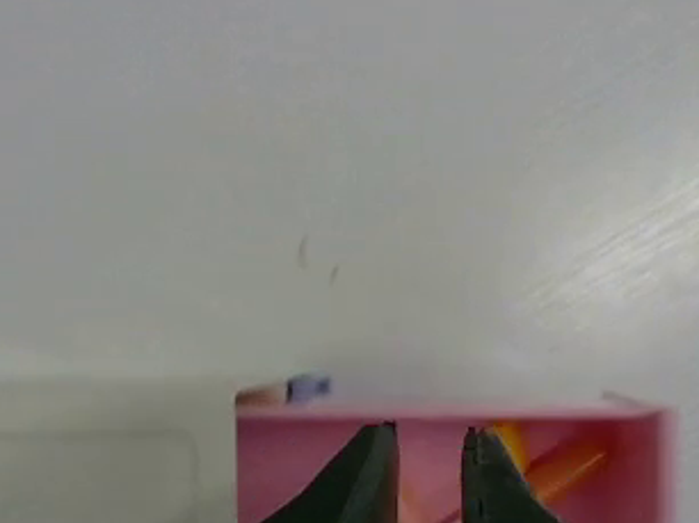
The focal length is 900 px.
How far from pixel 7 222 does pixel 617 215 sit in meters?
0.263

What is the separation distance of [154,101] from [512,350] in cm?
18.8

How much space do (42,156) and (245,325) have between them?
114 millimetres

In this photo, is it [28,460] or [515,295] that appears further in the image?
[515,295]

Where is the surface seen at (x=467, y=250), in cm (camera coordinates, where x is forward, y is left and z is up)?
(38.5, -5.1, 0.5)

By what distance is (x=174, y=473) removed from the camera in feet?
0.750

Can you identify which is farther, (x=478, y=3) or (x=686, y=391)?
(x=478, y=3)

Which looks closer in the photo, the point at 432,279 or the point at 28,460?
the point at 28,460

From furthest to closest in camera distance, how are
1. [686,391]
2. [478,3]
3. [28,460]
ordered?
[478,3], [686,391], [28,460]

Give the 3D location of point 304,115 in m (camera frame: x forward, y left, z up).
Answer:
(0.398, 0.018, 0.062)

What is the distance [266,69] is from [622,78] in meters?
0.154

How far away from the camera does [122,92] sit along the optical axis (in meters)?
0.407

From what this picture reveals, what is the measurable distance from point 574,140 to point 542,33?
0.049 m

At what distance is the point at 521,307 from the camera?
38.0 centimetres

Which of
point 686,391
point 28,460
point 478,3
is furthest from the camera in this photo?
point 478,3

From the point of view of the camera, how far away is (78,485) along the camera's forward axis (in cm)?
23.1

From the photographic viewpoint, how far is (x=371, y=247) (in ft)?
1.278

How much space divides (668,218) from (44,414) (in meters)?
0.264

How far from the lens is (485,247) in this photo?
0.384m

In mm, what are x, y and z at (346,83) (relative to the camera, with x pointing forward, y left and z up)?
(397, 0, 76)

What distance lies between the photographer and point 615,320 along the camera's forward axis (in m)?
0.375

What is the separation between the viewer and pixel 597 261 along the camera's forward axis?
37.8 centimetres

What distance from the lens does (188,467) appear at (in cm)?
22.8
